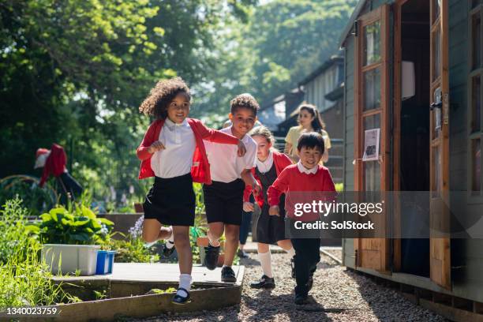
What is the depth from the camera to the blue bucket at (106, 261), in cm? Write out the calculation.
Edge pixels: (105, 250), (105, 274)
Actual size across the view ≈ 20.8 cm
Size in pixels = 274 − 250 = 24 px
Focal length ≈ 770 px
Depth = focal length × actual size / size in pixels = 770 × 20.8 / 24 = 667.3 cm
